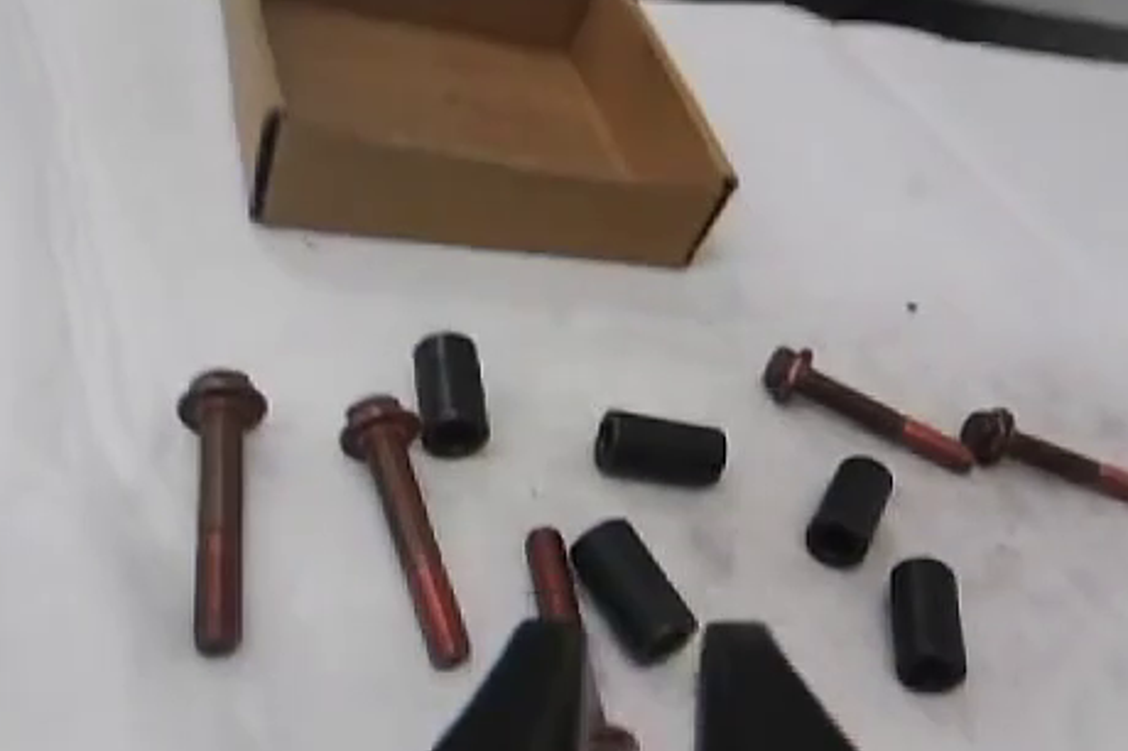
1. The sleeve width? (Unit: cm)
approx. 1.8 cm
2. Depth of the sleeve from the viewer? (Unit: cm)
approx. 28.5 cm
3. wondering how long the sleeve is
(Unit: cm)
approx. 3.6 cm
